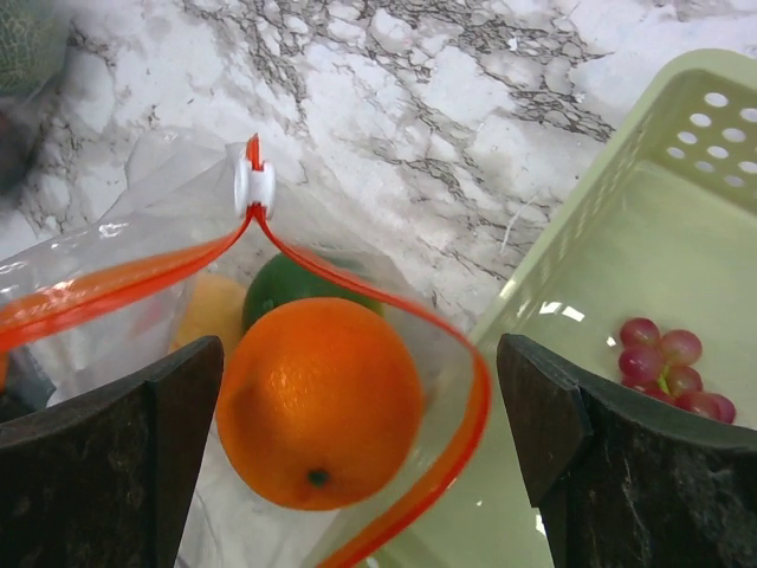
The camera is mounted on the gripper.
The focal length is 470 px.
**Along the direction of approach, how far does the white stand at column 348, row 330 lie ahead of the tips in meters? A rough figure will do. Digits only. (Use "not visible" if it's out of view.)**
not visible

**At which pixel can you see the pale green tray, and how far away, in meters? (Use "not visible" if it's out of view.)**
column 591, row 237, 0.26 m

